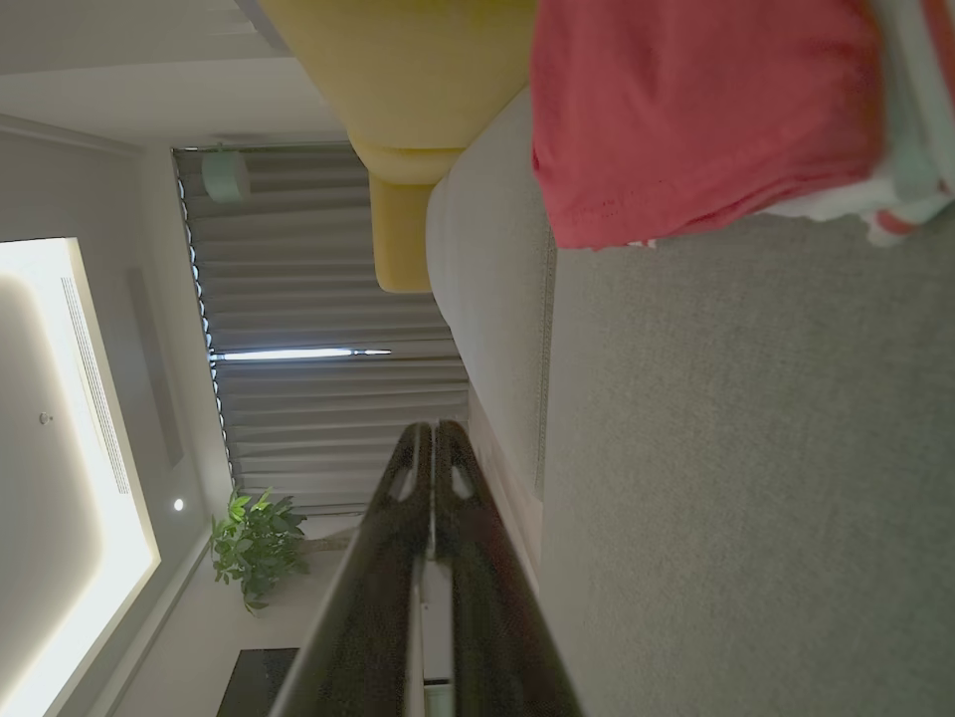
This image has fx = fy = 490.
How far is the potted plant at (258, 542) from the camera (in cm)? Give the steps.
Real span ≈ 68.6 cm
Edge pixels: (216, 577), (295, 513)
Span in the image = √((295 - 216)² + (577 - 513)²) = 102 px
Depth = focal length · real span / span in the image = 490 · 68.6 / 102 = 329.5 cm
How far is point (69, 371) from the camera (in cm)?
278.0
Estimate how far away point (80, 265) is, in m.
2.716
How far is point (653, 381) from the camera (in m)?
0.218
